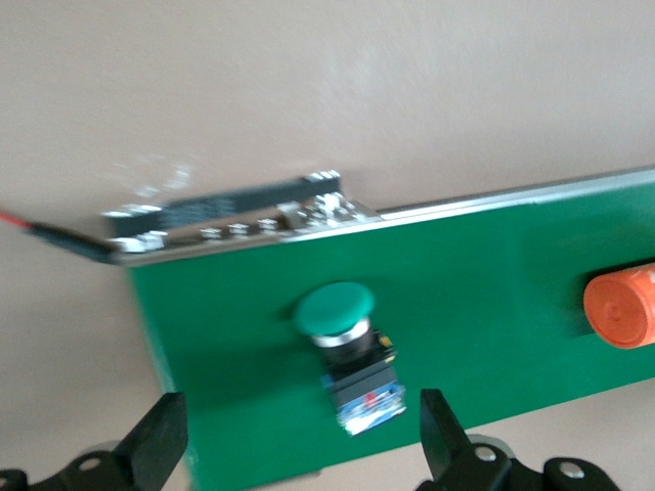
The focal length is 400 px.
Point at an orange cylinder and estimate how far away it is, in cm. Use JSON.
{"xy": [619, 299], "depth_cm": 23.6}
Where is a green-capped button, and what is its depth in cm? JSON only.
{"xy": [338, 306], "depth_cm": 21.1}
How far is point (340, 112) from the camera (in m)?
0.259
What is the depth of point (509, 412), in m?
0.265
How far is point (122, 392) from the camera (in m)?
0.280
